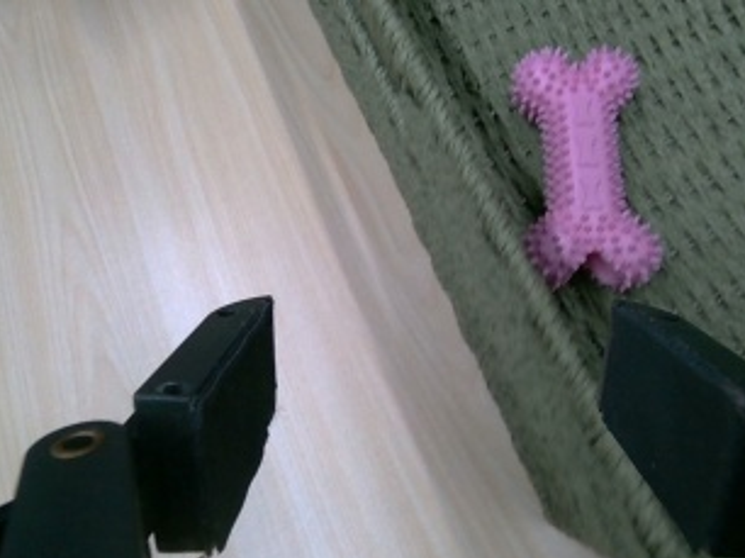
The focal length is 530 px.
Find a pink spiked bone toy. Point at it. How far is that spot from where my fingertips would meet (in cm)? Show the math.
Where the fingertips would meet: pixel (428, 323), depth: about 11.2 cm
Pink spiked bone toy: pixel (570, 96), depth: about 24.0 cm
Ahead = object depth - fingertip depth = 24.0 - 11.2 = 12.8 cm
Right of the fingertips: about 7.5 cm
Down from the fingertips: about -9.5 cm
Distance = sqrt(ahead^2 + right^2 + down^2) = sqrt(12.8^2 + 7.5^2 + (-9.5)^2) = 17.6 cm
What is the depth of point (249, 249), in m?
0.274
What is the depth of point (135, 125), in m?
0.306
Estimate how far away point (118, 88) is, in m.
0.315
